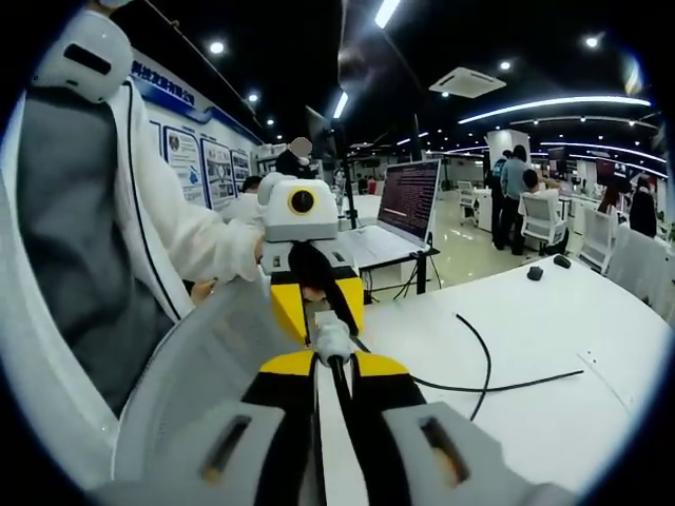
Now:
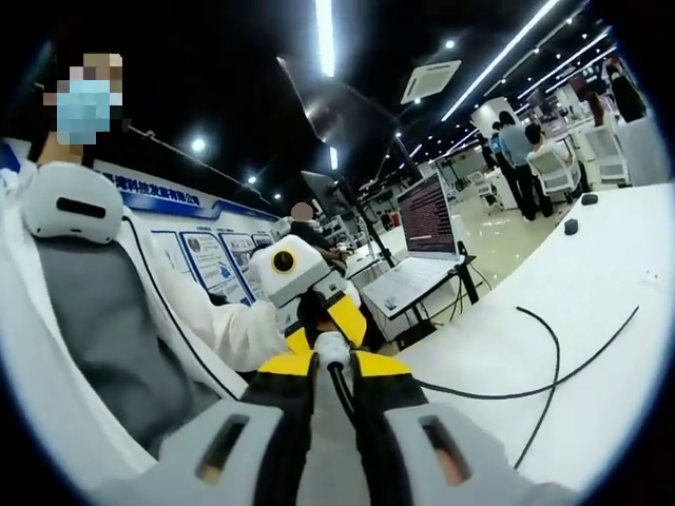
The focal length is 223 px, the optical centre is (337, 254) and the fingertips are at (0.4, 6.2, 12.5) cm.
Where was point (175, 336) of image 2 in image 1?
[133, 226]
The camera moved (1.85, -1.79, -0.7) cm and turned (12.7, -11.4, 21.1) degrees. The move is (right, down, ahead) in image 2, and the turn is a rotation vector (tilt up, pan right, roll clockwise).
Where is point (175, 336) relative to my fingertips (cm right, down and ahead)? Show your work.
Match in image 1: (133, 226)
Lens distortion: too large to triangulate
Depth by eye ~ 22.0 cm
Right of the camera ~ -21.2 cm
Down from the camera ~ 10.8 cm
Offset = (right, down, depth) - fingertips = (-21.2, 10.8, 22.0) - (0.4, 6.2, 12.5) = (-21.6, 4.6, 9.5) cm
Between the fingers? no
